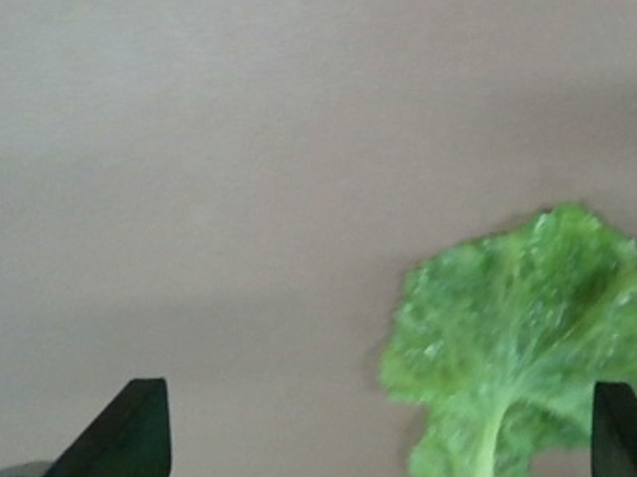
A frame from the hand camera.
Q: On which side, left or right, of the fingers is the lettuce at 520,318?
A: right
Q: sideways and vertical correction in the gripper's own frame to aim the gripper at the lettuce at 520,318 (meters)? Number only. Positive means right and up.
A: 0.050, -0.021
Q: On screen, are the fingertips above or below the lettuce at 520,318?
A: below
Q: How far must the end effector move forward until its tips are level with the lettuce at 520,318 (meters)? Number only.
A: 0.139
